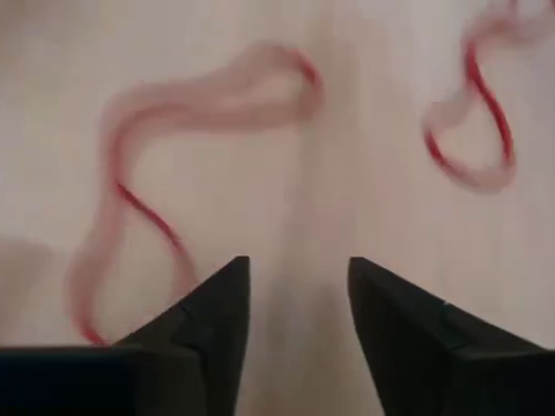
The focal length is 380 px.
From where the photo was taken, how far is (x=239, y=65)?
15.0 cm

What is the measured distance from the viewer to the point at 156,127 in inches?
5.21

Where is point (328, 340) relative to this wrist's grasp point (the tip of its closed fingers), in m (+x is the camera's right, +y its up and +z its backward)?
(0.008, -0.020, -0.004)

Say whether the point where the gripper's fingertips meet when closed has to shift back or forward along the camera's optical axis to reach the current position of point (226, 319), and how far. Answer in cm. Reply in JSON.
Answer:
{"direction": "back", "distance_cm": 3.7}

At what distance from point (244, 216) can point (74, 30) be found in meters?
0.101

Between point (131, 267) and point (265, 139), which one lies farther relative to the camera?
point (265, 139)

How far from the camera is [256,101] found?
0.474 ft

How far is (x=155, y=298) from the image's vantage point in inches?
4.30

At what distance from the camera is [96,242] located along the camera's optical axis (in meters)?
0.113

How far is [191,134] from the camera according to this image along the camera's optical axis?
134 millimetres

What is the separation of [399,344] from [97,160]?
0.350 ft

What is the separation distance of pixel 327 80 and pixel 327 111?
0.016 metres

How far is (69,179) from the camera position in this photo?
0.119 m

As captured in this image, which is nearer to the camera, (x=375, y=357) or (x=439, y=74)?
(x=375, y=357)

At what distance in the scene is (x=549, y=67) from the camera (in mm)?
182

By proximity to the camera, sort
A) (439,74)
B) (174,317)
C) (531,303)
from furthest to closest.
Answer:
(439,74)
(531,303)
(174,317)

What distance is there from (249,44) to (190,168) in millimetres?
63

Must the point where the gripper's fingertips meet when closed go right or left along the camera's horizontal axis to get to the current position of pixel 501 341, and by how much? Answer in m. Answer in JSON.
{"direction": "right", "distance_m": 0.029}

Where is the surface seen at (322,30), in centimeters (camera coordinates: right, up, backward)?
(2.0, 7.8, -16.6)

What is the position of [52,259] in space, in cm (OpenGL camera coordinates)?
(-6.7, -1.5, -10.9)

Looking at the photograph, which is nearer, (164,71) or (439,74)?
(164,71)

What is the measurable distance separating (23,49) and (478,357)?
0.553ft

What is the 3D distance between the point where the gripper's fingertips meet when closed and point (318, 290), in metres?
0.012

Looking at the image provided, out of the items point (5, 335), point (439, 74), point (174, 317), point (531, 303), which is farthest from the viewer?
point (439, 74)

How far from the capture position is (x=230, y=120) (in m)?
0.139

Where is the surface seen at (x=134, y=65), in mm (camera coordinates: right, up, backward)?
(-55, 54, -141)

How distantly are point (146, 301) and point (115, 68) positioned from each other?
0.290 feet
